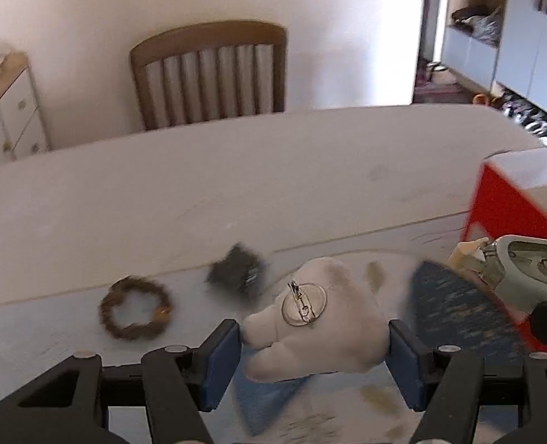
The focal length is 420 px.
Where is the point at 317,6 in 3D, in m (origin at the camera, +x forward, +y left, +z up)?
(1.166, -0.124, 0.671)

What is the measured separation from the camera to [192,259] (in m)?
0.399

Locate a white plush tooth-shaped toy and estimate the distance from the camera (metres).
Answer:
[316, 332], 0.143 metres

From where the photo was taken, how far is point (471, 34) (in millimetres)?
2485

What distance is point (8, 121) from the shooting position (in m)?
0.859

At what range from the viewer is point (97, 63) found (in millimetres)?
1099

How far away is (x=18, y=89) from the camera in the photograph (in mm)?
933

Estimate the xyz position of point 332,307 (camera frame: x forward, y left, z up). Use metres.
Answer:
(0.147, -0.021, -0.031)

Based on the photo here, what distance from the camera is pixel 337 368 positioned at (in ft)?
0.463

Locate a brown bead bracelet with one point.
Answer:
(136, 306)

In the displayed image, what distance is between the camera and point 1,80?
2.934 ft

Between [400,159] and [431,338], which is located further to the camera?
[400,159]

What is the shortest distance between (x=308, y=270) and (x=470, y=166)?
442 millimetres

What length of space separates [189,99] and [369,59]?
623 millimetres

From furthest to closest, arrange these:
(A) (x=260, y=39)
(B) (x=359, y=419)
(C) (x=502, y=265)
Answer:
(A) (x=260, y=39) → (B) (x=359, y=419) → (C) (x=502, y=265)

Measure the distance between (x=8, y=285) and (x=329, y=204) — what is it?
1.199ft

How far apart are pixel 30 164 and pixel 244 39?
2.425 feet

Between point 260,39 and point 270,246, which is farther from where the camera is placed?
point 260,39

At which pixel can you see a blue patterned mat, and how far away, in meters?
[461, 309], 0.333 meters

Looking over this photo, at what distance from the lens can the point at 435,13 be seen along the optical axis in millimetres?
2717
